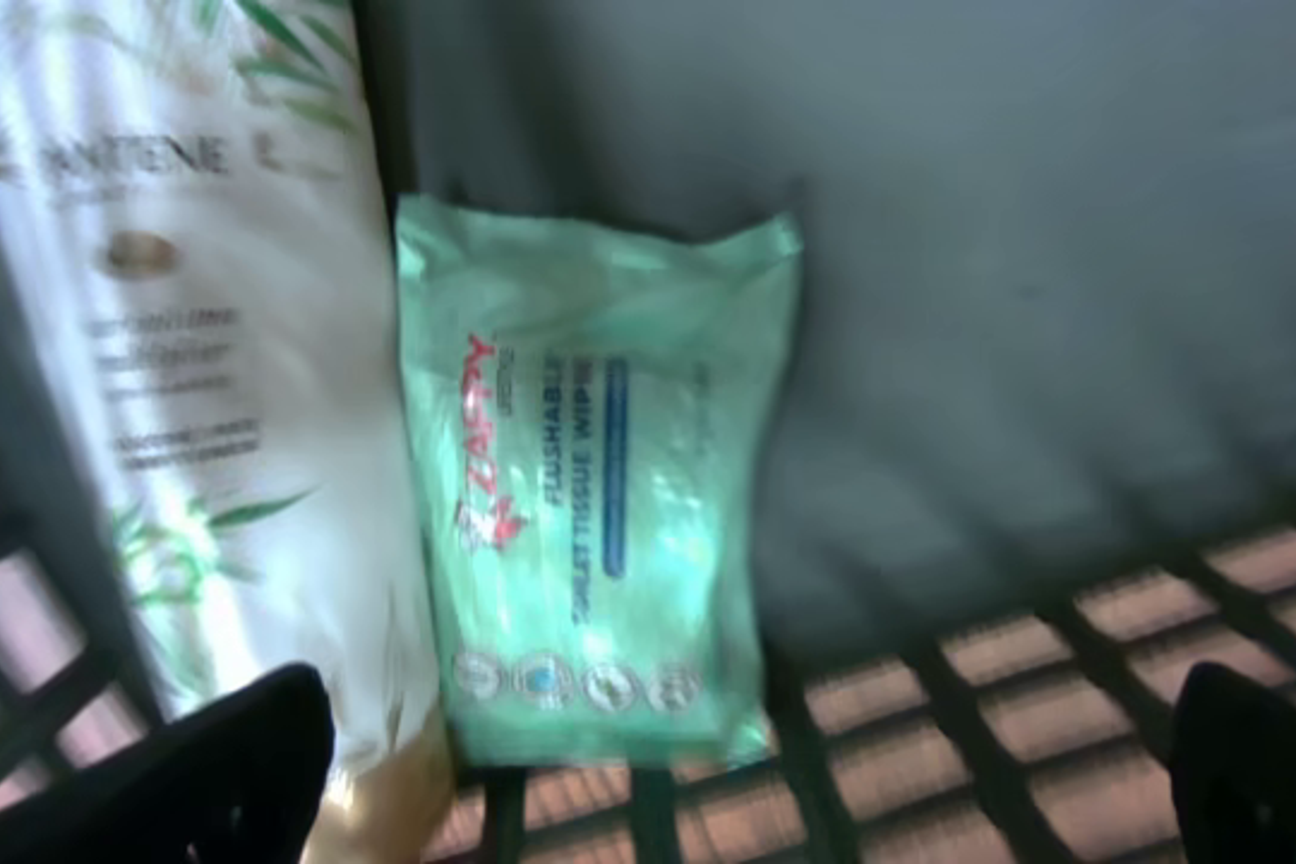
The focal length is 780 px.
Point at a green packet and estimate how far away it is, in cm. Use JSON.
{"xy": [596, 337], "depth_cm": 16.5}
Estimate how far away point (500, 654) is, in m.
0.176
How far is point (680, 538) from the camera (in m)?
0.173
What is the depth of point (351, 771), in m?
0.157
